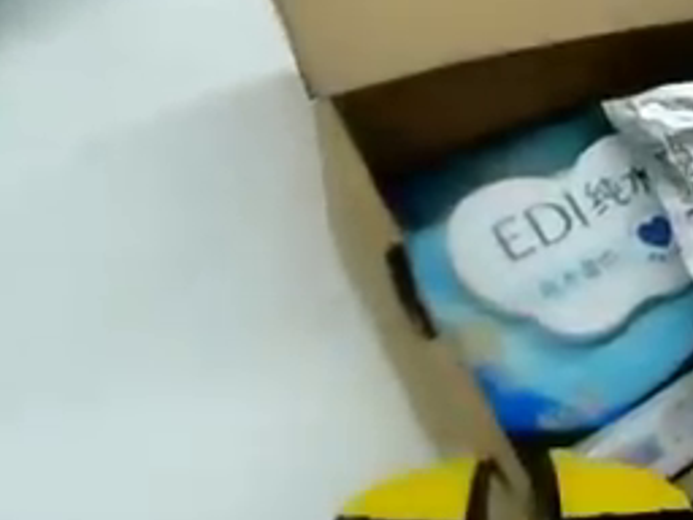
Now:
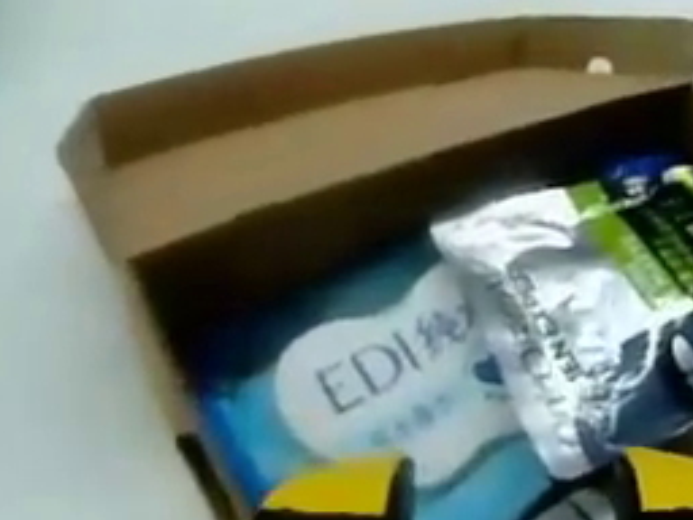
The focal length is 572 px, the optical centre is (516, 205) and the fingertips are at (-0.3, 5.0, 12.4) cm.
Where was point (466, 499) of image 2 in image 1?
[622, 353]
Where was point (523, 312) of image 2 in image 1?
[685, 179]
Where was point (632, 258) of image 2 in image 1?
out of view
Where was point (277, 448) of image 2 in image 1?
[451, 296]
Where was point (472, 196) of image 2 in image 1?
[635, 79]
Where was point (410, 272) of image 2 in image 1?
[581, 139]
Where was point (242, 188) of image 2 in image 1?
[434, 39]
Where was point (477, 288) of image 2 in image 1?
[645, 155]
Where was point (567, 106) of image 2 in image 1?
out of view
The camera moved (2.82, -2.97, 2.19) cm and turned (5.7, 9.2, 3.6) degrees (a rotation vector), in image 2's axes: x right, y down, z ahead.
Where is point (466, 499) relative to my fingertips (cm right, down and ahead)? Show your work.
Match in image 1: (622, 353)
Lens distortion: too large to triangulate
Depth ≈ 17.8 cm
Right of the camera ≈ -1.7 cm
Down from the camera ≈ 10.1 cm
Offset = (right, down, depth) - fingertips = (-1.7, 10.1, 17.8) - (-0.3, 5.0, 12.4) = (-1.4, 5.1, 5.4) cm
Would closing now pinch that exact spot? no
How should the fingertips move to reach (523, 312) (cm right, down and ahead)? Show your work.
Match in image 1: (685, 179)
Lens distortion: small
With the camera's turn undone = (685, 179) rotated by (-5.7, -9.2, -3.6) degrees = (589, 229)
Shift in y = 229 - 312 = -83 px
Pixels from centre = 229 - 205 = 24 px
Depth = (focal length × move down - pixels from centre × move ahead) / shift = (572 × (-2.97) - 24 × 2.19) / (-83) = (-1698.84 - 52.56) / (-83) = -1751.4 / (-83) = 21.1 cm
Right of the camera = (x - centre x) × depth / focal length = (523 - 516) × 21.1 / 572 = 0.3 cm
Down from the camera = (y - centre y) × depth / focal length = (312 - 205) × 21.1 / 572 = 3.9 cm
Offset = (right, down, depth) - fingertips = (0.3, 3.9, 21.1) - (-0.3, 5.0, 12.4) = (0.6, -1.1, 8.7) cm
Would closing now pinch that exact spot? no
